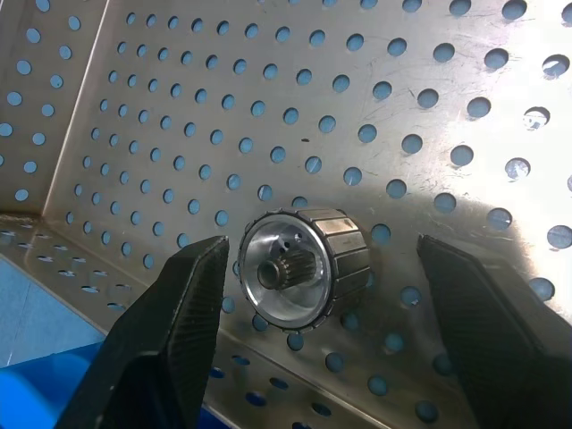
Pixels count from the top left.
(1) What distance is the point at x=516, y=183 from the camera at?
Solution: approximately 9.7 centimetres
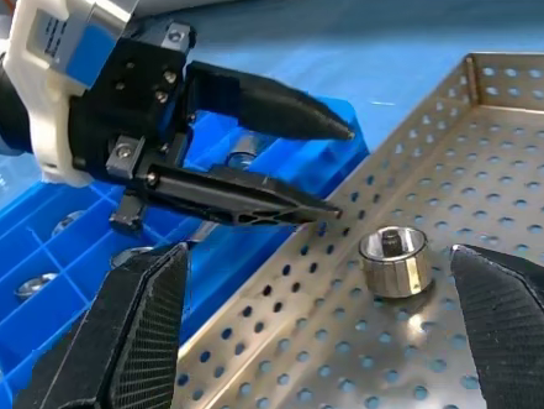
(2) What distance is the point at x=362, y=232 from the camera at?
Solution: approximately 27.8 centimetres
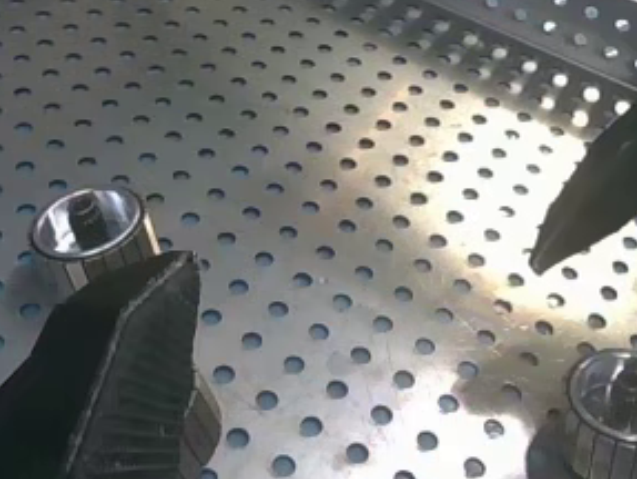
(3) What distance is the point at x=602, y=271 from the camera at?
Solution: approximately 29.4 centimetres
